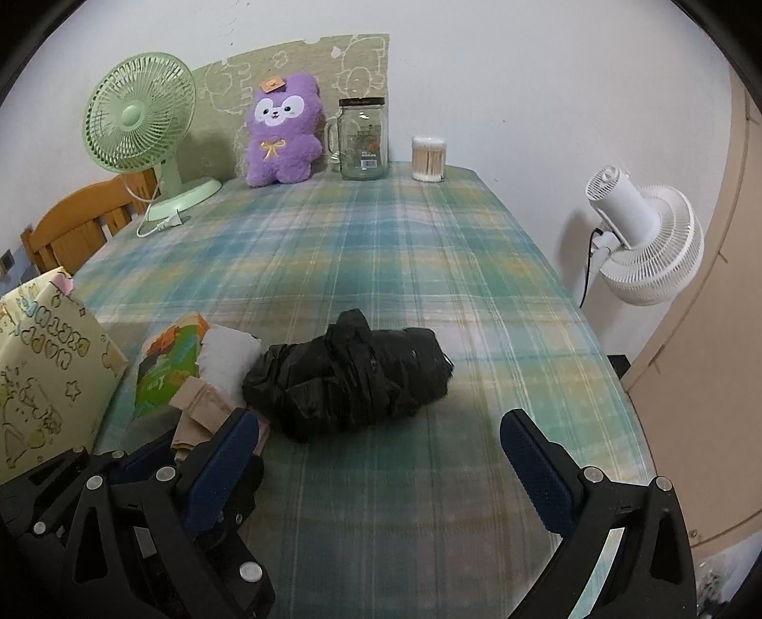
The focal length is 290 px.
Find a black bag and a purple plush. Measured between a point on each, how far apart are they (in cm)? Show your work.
Black bag: pixel (353, 376), depth ≈ 12.7 cm
Purple plush: pixel (281, 134), depth ≈ 38.2 cm
Difference across the image ≈ 36.7 cm
Depth difference = 38.2 - 12.7 = 25.5 cm
Distance = sqrt(difference across the image^2 + depth difference^2) = sqrt(36.7^2 + 25.5^2) = 44.7 cm
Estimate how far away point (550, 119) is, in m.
0.404
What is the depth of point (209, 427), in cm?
11.3
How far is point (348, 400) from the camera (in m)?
0.125
